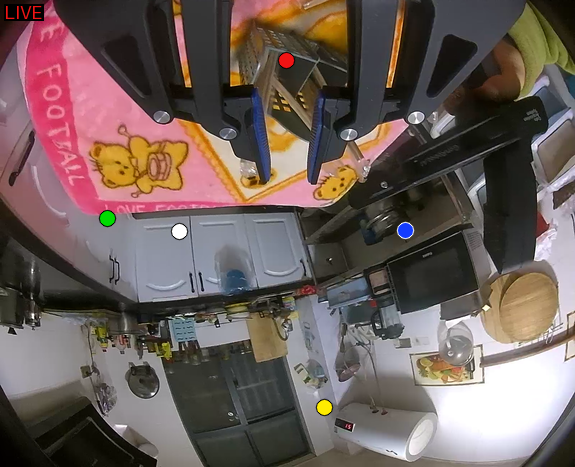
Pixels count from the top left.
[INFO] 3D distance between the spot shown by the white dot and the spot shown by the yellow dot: 209.3 cm.
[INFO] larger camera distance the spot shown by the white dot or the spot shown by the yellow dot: The spot shown by the yellow dot.
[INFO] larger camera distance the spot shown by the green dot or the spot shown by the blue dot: The spot shown by the blue dot.
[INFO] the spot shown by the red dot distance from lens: 21.6 cm.
